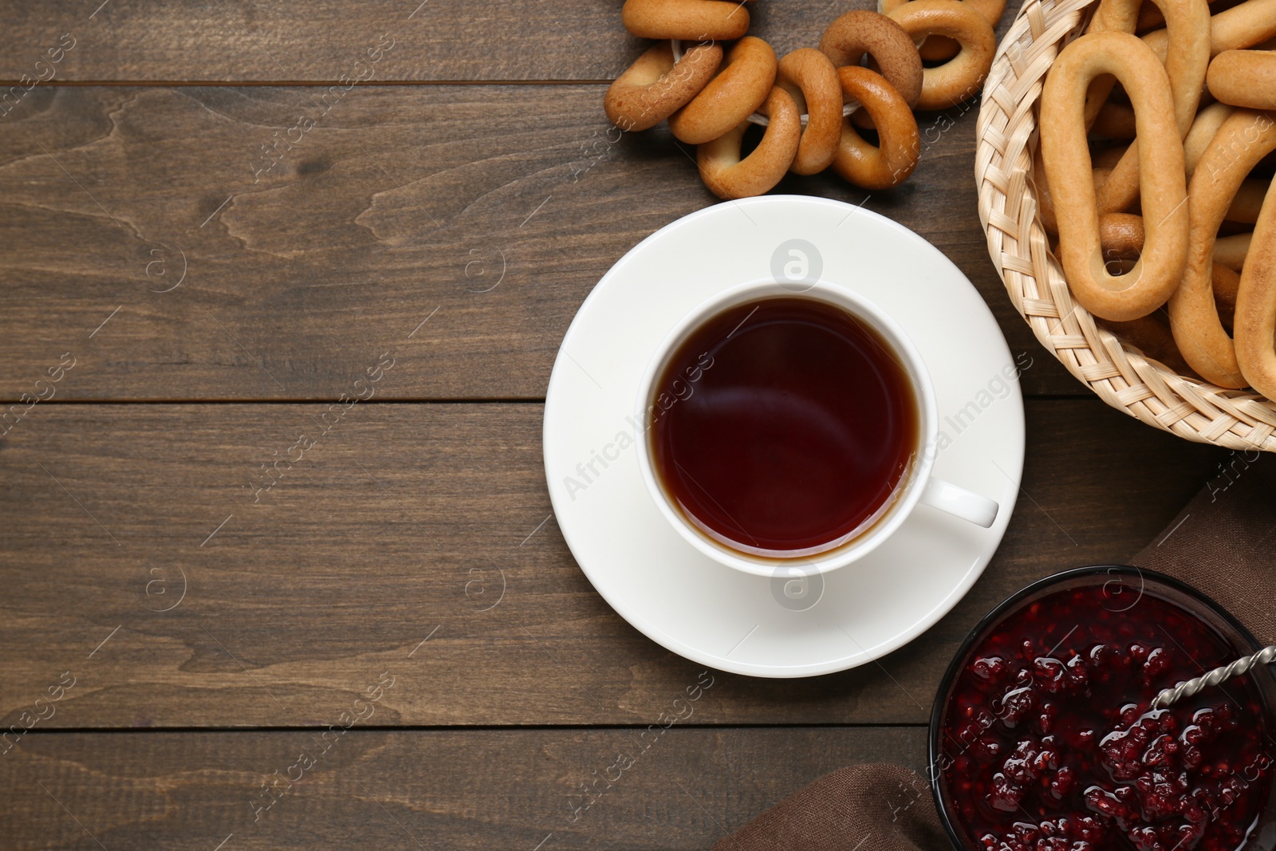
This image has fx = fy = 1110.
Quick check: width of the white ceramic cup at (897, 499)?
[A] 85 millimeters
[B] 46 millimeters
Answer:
[A]
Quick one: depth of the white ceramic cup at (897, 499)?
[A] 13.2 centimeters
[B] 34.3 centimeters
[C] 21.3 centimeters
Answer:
[B]
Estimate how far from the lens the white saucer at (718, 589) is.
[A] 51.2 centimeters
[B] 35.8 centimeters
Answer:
[B]
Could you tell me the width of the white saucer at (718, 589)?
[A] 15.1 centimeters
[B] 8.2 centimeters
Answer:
[A]
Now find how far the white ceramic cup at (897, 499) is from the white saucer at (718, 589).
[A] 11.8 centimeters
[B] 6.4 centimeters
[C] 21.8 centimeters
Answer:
[B]
